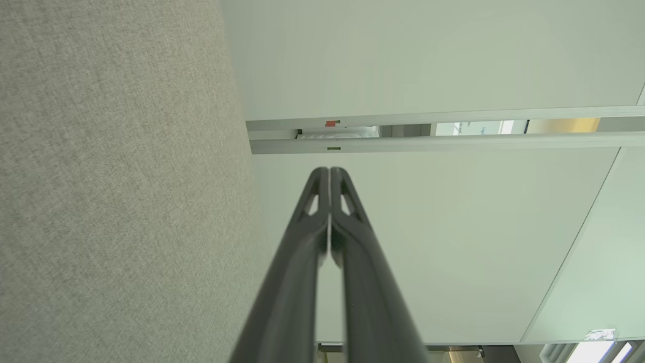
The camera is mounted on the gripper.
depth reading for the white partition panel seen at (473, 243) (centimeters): 91.2
